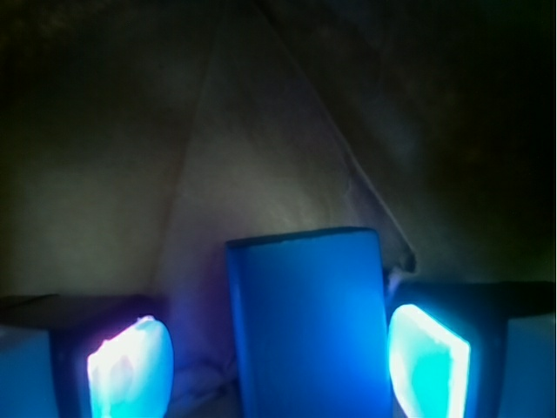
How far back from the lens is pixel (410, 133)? Close to 7.5 centimeters.
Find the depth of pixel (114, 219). Around 6.9 centimeters.
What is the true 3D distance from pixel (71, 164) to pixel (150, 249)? Around 3.0 centimeters, point to point.
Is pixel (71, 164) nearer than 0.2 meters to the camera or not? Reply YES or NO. YES
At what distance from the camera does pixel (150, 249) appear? 7.0 centimeters.
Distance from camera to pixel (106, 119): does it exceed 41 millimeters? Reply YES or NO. YES
